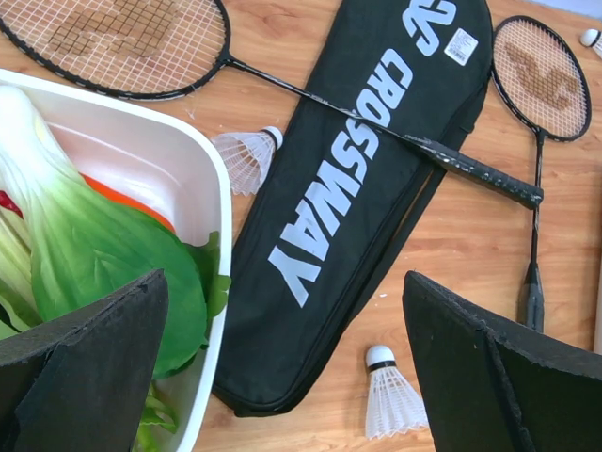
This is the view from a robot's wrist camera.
Question: Distance of the spot at x=271, y=366 from camera < 80 cm?
Answer: Yes.

Question: Give me the depth of the spot at x=223, y=424.
Answer: The range from the camera to the spot at x=223, y=424 is 33.0 cm.

Question: From where this photo was taken, how far away is the spot at x=74, y=323?
Answer: From where the picture was taken, the spot at x=74, y=323 is about 9.0 cm away.

